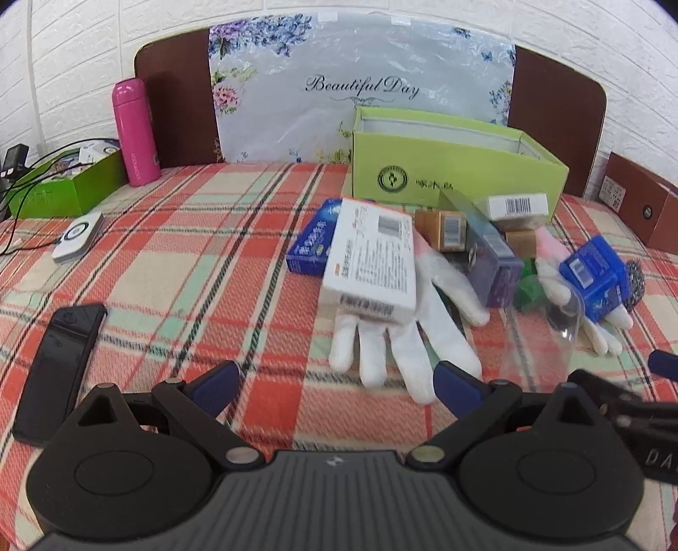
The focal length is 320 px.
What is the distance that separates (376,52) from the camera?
1.214 ft

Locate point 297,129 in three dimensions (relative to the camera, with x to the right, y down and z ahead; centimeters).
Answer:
(-6.1, -25.5, 46.4)

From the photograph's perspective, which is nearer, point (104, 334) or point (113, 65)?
point (104, 334)

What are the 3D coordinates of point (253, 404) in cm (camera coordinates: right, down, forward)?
(-5.1, 7.4, 18.3)

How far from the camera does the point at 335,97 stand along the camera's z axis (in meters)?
0.42

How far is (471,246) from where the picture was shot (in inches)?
9.12

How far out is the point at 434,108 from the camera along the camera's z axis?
417 mm

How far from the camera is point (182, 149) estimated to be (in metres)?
0.49

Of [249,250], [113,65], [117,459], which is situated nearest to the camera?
[117,459]

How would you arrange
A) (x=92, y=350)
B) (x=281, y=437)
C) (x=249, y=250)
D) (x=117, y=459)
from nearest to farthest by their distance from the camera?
1. (x=117, y=459)
2. (x=281, y=437)
3. (x=92, y=350)
4. (x=249, y=250)

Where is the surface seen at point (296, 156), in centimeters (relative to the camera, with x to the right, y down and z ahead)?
(-6.4, -22.0, 49.8)

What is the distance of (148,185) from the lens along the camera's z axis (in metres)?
0.44

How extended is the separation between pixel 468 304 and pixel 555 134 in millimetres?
436

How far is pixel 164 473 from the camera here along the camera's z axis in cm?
4.8

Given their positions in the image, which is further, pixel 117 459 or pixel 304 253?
pixel 304 253

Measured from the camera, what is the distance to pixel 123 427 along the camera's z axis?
6.0 cm

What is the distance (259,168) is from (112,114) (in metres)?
0.37

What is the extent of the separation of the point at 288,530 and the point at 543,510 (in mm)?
45

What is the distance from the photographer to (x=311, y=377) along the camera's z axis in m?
0.20

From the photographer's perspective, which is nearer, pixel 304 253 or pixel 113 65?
pixel 304 253

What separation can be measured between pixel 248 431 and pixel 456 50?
0.53m

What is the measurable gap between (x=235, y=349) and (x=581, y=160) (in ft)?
2.08

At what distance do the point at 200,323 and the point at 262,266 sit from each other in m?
0.08
